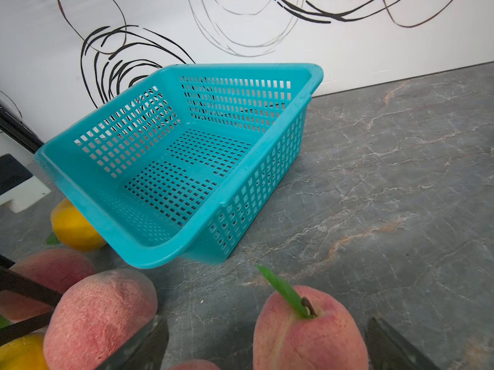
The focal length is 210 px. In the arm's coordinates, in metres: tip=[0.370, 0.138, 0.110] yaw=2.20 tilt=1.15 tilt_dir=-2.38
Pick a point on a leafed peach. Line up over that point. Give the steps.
Leafed peach: at (310, 340)
Going straight down, the gripper lands at: (289, 319)
Error right in the image: about 0.013 m
Error up in the image: about -0.012 m
Image right, in the arm's axes = (cos(yaw), sin(yaw)) = (cos(2.20), sin(2.20)) = (-0.589, 0.808)
Image up, in the arm's axes = (-sin(yaw), cos(yaw)) = (-0.808, -0.589)
Move = error right * image right + error up * image up = 0.013 * (-0.589, 0.808) + (-0.012) * (-0.808, -0.589) = (0.002, 0.018) m
Target = tip + move = (0.370, 0.138) + (0.002, 0.018) = (0.372, 0.156) m
Distance to move = sqrt(0.002^2 + 0.018^2) = 0.018 m
Lined up before the move (within 0.02 m)? 0.018 < 0.02, so yes
